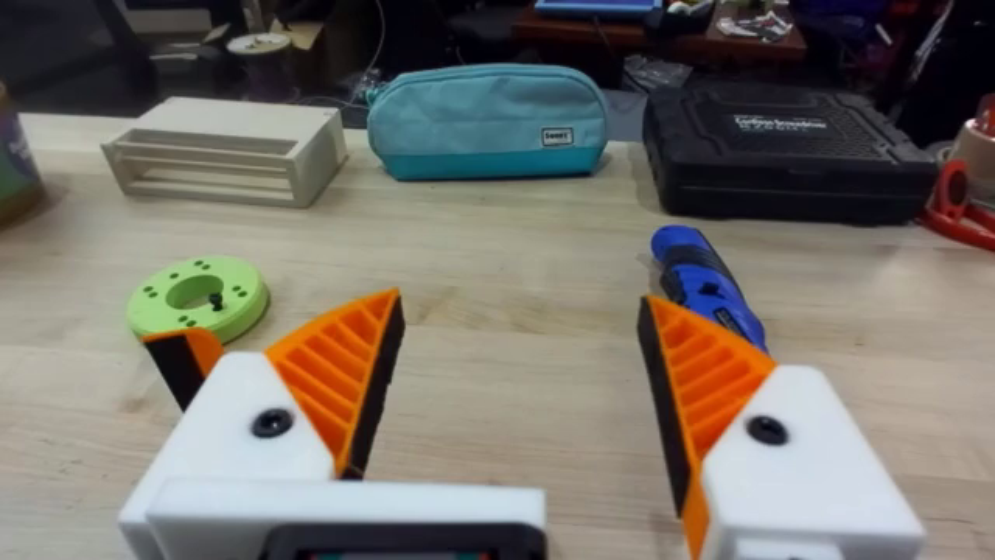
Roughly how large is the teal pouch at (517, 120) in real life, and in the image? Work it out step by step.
Physical span ~ 23.5 cm
Opposite edges: (367, 124), (605, 118)
Span in the image = sqrt((605 - 367)**2 + (124 - 118)**2) = 238 px
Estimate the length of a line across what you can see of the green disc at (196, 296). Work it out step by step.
Physical span ~ 9.2 cm
Opposite edges: (135, 292), (267, 302)
Span in the image = sqrt((267 - 135)**2 + (302 - 292)**2) = 132 px
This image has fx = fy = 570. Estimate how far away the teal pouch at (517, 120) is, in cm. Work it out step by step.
Depth = focal length * physical span / span in the image = 570 * 23.5 / 238 = 56.3 cm
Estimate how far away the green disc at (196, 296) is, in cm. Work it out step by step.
Depth = focal length * physical span / span in the image = 570 * 9.2 / 132 = 39.7 cm
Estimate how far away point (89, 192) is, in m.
0.548
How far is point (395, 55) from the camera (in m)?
3.094
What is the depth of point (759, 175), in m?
0.497
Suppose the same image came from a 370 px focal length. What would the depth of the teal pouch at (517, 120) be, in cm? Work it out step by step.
Depth = focal length * physical span / span in the image = 370 * 23.5 / 238 = 36.5 cm
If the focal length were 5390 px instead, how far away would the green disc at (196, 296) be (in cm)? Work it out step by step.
Depth = focal length * physical span / span in the image = 5390 * 9.2 / 132 = 375.7 cm
